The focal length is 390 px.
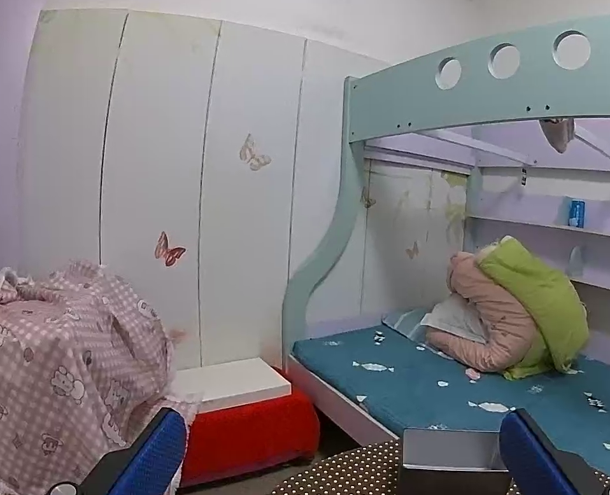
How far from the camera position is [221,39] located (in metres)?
1.451

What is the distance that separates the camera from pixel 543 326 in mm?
1301

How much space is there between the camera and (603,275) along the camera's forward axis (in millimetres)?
1421

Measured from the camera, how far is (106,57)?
124.6 cm

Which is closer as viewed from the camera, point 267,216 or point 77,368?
point 77,368

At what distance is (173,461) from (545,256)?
205.1 cm

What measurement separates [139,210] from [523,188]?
1.875 metres

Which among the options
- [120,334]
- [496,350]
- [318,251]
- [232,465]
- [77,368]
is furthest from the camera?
[318,251]

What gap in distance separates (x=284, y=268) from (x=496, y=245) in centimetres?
93.0

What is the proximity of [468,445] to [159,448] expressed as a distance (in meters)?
0.497

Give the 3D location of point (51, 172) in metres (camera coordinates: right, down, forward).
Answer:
(-0.935, -0.309, 1.207)

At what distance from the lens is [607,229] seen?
1428mm

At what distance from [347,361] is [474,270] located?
26.21 inches

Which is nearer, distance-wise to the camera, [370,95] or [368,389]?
[368,389]

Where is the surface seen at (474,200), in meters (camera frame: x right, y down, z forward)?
(0.984, -0.299, 2.147)

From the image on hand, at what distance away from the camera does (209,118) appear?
1.480m

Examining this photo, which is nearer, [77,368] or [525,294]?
[77,368]

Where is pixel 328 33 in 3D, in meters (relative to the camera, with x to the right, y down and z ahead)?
(0.088, -1.034, 1.673)

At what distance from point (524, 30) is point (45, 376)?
58.04 inches

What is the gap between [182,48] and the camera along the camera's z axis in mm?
1382

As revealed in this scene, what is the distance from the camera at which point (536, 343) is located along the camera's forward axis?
130.5cm

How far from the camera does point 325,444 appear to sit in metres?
1.579

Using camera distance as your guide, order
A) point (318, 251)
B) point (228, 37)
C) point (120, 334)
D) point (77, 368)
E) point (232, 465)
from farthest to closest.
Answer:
point (318, 251) > point (228, 37) > point (232, 465) > point (120, 334) > point (77, 368)
